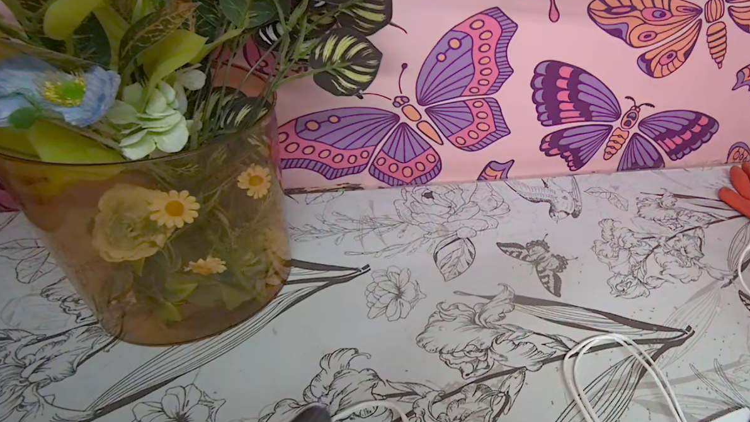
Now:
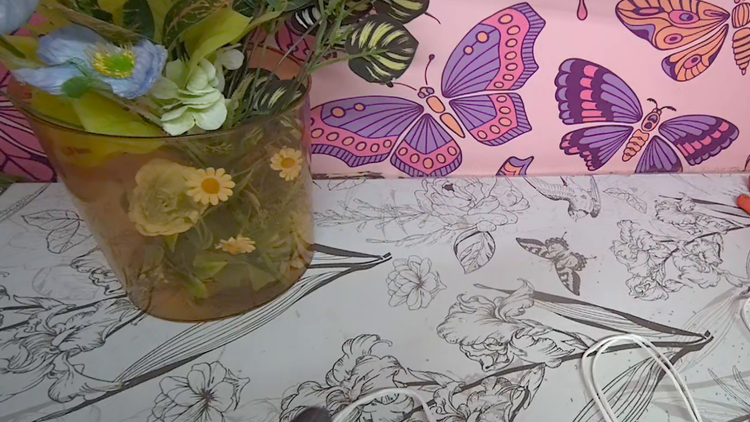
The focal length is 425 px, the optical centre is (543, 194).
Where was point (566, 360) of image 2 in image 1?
[547, 363]
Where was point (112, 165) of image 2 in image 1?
[72, 193]
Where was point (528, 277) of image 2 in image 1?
[508, 281]
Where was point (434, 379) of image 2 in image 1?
[413, 389]
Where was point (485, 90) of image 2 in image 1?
[460, 96]
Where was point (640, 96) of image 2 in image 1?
[618, 95]
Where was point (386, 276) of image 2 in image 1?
[365, 288]
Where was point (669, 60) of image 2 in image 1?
[644, 58]
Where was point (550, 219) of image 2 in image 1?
[530, 222]
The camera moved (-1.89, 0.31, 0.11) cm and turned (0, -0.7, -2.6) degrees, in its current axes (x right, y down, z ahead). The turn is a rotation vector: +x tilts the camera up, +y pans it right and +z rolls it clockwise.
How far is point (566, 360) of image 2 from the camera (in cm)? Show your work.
Match in image 1: (547, 363)
Lens distortion: small, but non-square pixels can throw off triangulation
Depth by eye ~ 38.1 cm
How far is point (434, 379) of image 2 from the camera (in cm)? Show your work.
Match in image 1: (413, 389)
Lens distortion: small, but non-square pixels can throw off triangulation
Depth by eye ~ 34.1 cm
